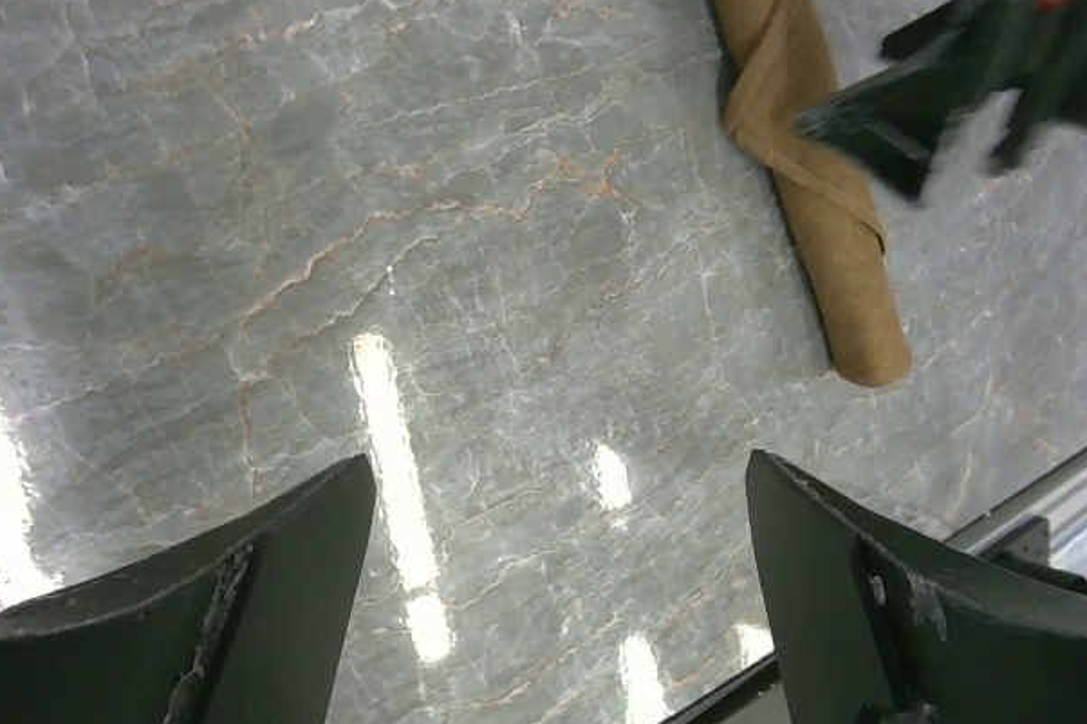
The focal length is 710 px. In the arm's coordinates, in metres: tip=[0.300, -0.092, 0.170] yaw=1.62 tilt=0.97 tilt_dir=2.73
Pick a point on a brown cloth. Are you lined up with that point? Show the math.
Brown cloth: at (770, 24)
Going straight down, the gripper lands at: (347, 414)
Error right in the picture ≈ 0.207 m
Error up in the picture ≈ 0.191 m
Picture right, in the arm's axes = (cos(yaw), sin(yaw)) = (cos(1.62), sin(1.62)) = (-0.049, 0.999)
Picture up, in the arm's axes = (-sin(yaw), cos(yaw)) = (-0.999, -0.049)
Move = error right · picture right + error up · picture up = 0.207 · (-0.049, 0.999) + 0.191 · (-0.999, -0.049) = (-0.201, 0.197) m
Target = tip + move = (0.300, -0.092) + (-0.201, 0.197) = (0.099, 0.105) m
Length of the move = √((-0.201)² + 0.197²) = 0.281 m
Lined up (within 0.02 m)? 0.281 ≥ 0.02, so no
